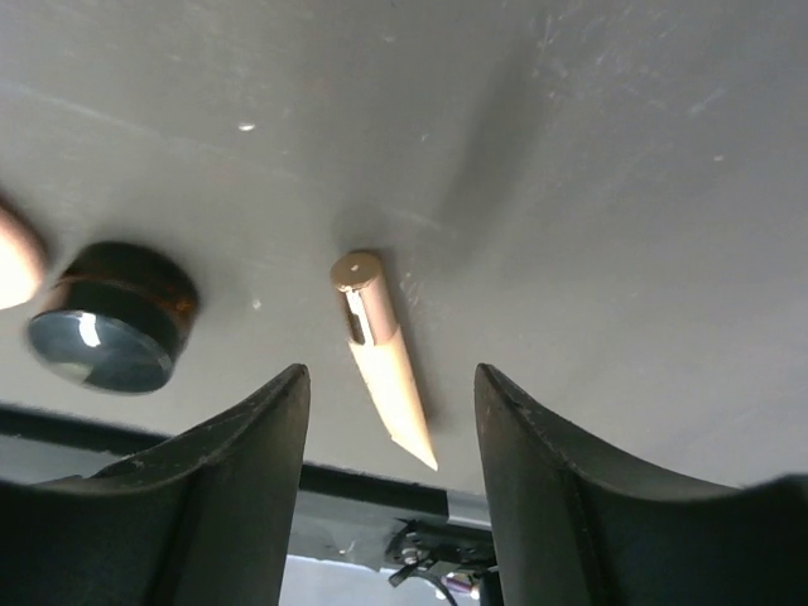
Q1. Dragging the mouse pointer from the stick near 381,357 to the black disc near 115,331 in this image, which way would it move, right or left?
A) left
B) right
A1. A) left

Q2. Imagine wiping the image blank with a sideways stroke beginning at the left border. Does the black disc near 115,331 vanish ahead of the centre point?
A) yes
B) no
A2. A) yes

